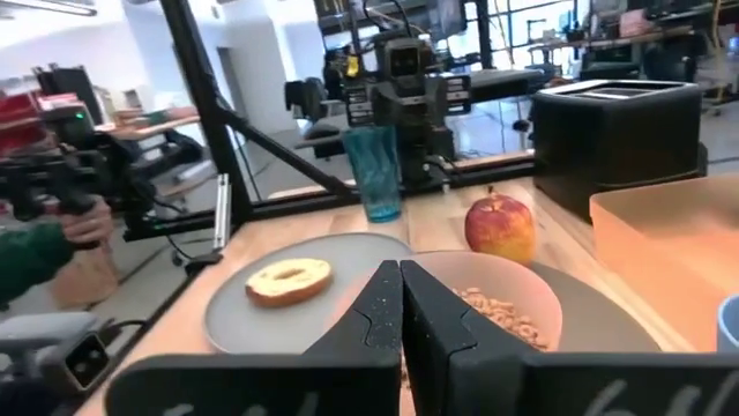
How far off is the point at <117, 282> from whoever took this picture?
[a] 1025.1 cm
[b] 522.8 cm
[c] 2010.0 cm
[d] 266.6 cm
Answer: d
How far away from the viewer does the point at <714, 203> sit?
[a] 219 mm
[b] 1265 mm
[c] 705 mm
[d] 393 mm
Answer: d
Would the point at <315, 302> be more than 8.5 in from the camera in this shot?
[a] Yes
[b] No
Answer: a
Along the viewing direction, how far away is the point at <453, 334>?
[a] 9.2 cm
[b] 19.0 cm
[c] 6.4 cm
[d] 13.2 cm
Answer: c
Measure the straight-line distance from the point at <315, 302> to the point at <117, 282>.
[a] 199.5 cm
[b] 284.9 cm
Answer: b
